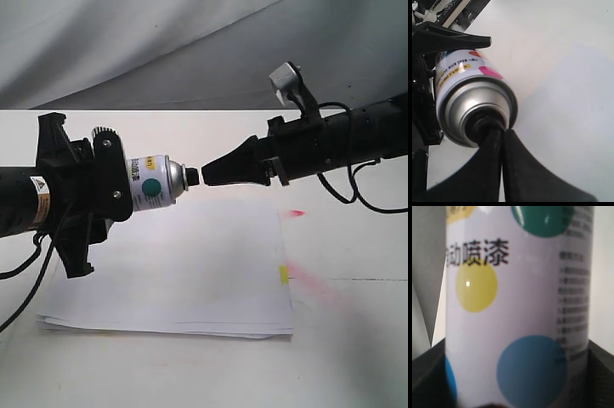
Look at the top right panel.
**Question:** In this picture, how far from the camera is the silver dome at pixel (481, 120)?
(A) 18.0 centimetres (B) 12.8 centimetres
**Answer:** (B)

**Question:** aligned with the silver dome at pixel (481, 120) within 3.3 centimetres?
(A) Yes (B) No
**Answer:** (A)

